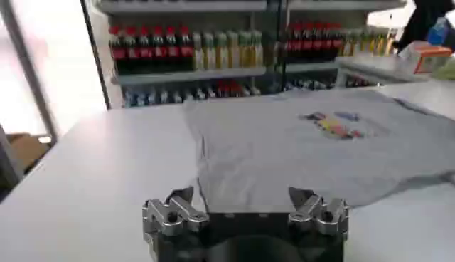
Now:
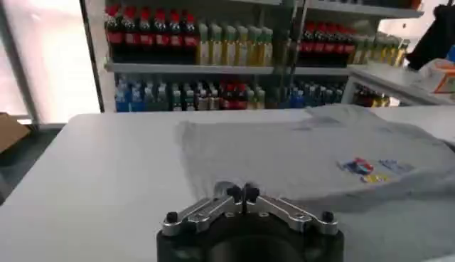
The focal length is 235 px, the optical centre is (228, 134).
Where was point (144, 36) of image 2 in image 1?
[144, 50]
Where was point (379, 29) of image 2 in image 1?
[368, 22]
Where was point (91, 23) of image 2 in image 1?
[97, 44]
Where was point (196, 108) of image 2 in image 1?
hidden
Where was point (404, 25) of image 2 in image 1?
[390, 16]
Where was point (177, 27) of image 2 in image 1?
[173, 39]
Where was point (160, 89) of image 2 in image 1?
[162, 96]
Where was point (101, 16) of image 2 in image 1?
[105, 37]
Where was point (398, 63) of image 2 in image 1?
[388, 52]
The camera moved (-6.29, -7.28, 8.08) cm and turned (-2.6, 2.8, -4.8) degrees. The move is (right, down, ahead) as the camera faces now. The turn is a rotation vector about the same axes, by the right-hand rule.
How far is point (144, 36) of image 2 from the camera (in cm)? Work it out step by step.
In image 1: (144, 50)
Lens distortion: small
Without the rotation = (144, 50) rotated by (2.6, -2.8, 4.8) degrees = (137, 29)
Disparity in x = 137 - 144 = -7 px, too small to triangulate
Depth by eye: about 111.9 cm
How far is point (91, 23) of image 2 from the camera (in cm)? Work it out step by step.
In image 1: (97, 44)
Lens distortion: small
Without the rotation = (97, 44) rotated by (2.6, -2.8, 4.8) degrees = (88, 17)
Disparity in y = 17 - 23 = -6 px, too small to triangulate
Depth by eye: about 101.4 cm
